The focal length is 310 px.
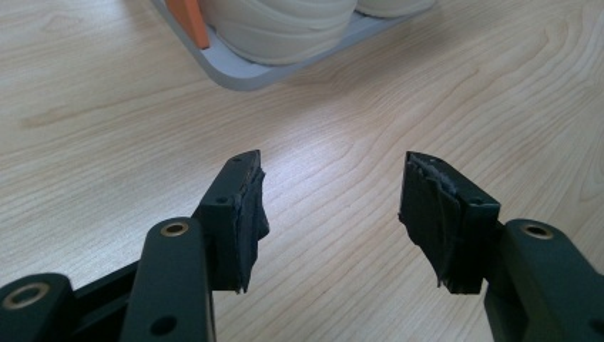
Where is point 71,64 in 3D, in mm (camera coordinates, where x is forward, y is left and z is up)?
(169, 126, 58)

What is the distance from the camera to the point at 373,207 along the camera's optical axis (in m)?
0.182

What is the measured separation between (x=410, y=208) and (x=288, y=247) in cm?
7.8

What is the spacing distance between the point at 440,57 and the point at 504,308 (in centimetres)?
24.2

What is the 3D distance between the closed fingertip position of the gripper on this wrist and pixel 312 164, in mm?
72

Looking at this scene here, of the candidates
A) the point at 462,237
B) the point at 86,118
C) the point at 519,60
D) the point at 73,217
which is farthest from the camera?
the point at 519,60

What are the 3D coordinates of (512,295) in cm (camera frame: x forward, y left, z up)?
(6.7, -4.6, -2.7)

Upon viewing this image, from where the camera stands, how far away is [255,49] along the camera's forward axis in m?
0.178

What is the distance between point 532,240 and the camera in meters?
0.065

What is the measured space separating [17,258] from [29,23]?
133 millimetres

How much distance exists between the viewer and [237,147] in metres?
0.175

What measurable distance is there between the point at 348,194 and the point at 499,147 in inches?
5.42

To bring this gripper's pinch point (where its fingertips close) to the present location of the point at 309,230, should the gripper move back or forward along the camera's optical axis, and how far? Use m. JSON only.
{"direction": "forward", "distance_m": 0.054}

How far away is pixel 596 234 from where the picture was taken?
0.223 metres

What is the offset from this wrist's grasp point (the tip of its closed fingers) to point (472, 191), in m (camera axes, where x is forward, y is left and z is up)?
(-0.036, -0.032, 0.001)

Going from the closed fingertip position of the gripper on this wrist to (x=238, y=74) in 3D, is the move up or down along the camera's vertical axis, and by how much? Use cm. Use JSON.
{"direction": "up", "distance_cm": 6.3}

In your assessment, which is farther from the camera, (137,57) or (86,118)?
(137,57)

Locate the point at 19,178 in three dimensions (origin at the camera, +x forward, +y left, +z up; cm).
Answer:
(14.0, 12.8, -0.4)

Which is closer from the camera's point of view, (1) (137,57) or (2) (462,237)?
(2) (462,237)

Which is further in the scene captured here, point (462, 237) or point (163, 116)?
point (163, 116)

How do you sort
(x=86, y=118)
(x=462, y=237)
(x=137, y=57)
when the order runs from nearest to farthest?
(x=462, y=237), (x=86, y=118), (x=137, y=57)

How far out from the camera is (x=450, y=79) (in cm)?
25.2

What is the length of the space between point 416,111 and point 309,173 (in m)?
0.101

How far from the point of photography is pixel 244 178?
0.087 meters

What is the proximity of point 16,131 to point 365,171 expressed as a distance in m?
0.183

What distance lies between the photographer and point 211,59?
0.181 meters

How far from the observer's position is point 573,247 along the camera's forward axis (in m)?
0.062
